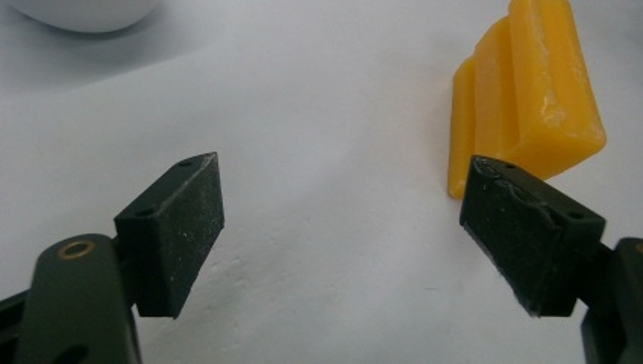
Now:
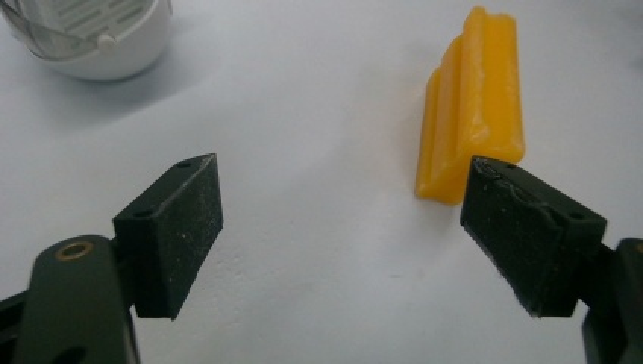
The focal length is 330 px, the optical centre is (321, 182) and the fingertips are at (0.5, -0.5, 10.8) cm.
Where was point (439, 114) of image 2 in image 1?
[479, 103]
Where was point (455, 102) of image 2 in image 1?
[506, 86]
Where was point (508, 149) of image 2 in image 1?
[587, 136]
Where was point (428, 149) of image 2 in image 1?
[465, 143]
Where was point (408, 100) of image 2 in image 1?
[435, 92]
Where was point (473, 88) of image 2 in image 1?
[539, 65]
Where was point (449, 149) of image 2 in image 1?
[505, 137]
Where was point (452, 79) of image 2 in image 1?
[498, 63]
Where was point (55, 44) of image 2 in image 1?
out of view
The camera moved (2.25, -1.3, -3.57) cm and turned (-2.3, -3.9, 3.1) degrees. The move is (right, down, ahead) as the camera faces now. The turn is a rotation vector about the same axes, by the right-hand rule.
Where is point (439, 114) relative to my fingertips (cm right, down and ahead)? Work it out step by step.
Same point in image 1: (479, 103)
Lens distortion: small
Without the rotation = (479, 103) rotated by (2.3, 3.9, -3.1) degrees = (504, 76)
Shift in x = 504 - 439 = 65 px
Pixels from centre = 504 - 321 = 183 px
Depth = (focal length · move right - pixels from centre · move ahead) / shift = (330 · 2.25 - 183 · (-3.57)) / 65 = (742.5 - (-653.31)) / 65 = 1395.81 / 65 = 21.5 cm
Right of the camera = (x - centre x) · depth / focal length = (439 - 321) · 21.5 / 330 = 7.7 cm
Down from the camera = (y - centre y) · depth / focal length = (114 - 182) · 21.5 / 330 = -4.4 cm
Offset = (right, down, depth) - fingertips = (7.7, -4.4, 21.5) - (0.5, -0.5, 10.8) = (7.2, -3.9, 10.7) cm
Would the fingertips close on that exact spot? no
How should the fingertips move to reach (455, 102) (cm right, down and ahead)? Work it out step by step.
Same point in image 1: (506, 86)
Lens distortion: small
Without the rotation = (506, 86) rotated by (2.3, 3.9, -3.1) degrees = (533, 56)
Shift in x = 533 - 455 = 78 px
Pixels from centre = 533 - 321 = 212 px
Depth = (focal length · move right - pixels from centre · move ahead) / shift = (330 · 2.25 - 212 · (-3.57)) / 78 = (742.5 - (-756.84)) / 78 = 1499.34 / 78 = 19.2 cm
Right of the camera = (x - centre x) · depth / focal length = (455 - 321) · 19.2 / 330 = 7.8 cm
Down from the camera = (y - centre y) · depth / focal length = (102 - 182) · 19.2 / 330 = -4.7 cm
Offset = (right, down, depth) - fingertips = (7.8, -4.7, 19.2) - (0.5, -0.5, 10.8) = (7.3, -4.2, 8.4) cm
Would the fingertips close on that exact spot? no
